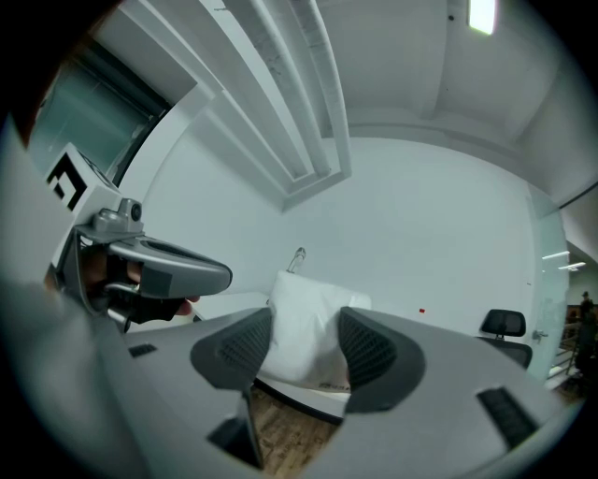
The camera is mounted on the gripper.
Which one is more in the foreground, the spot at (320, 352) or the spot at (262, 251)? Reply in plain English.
It looks like the spot at (320, 352) is nearer.
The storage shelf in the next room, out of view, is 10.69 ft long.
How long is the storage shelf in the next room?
10.69 ft
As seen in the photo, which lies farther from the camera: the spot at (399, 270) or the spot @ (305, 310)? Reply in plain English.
The spot at (399, 270) is further away.
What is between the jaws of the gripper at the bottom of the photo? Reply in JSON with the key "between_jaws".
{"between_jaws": "a white, soft-looking bag or packet"}
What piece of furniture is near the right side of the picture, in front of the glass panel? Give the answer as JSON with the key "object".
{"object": "black office chair"}
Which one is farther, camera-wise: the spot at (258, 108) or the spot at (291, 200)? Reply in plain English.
Looks like the spot at (291, 200).
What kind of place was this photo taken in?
It was taken in an office-like room with white walls and a glass panel.
